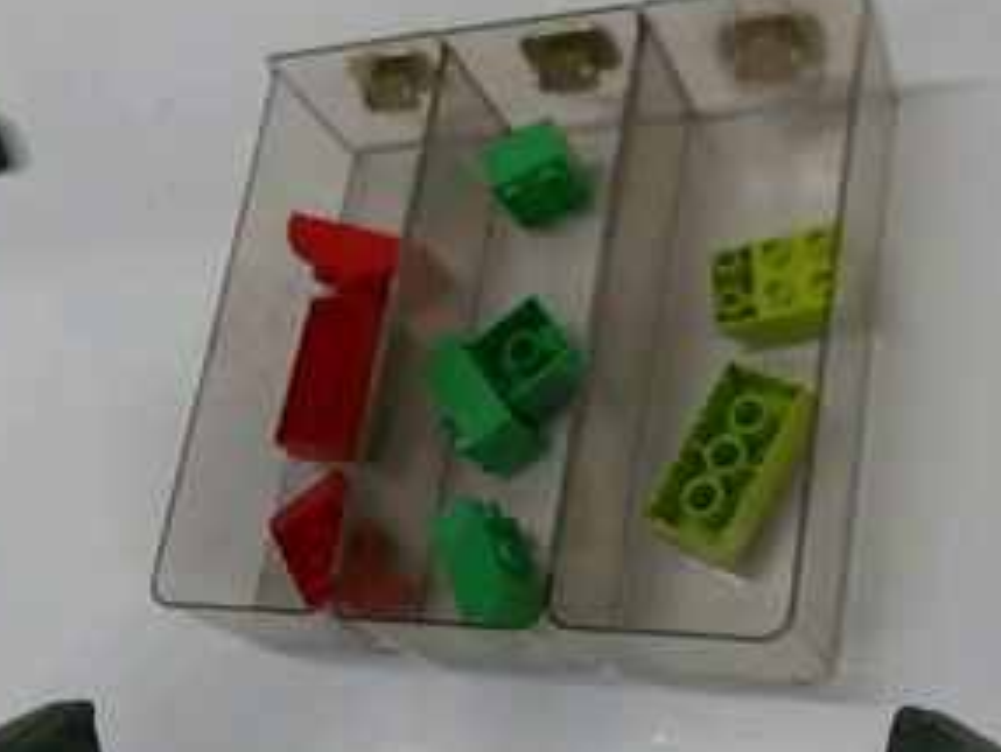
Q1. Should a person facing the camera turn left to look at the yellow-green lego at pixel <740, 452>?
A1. yes

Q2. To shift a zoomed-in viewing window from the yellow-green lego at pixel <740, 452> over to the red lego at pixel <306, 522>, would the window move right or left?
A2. left

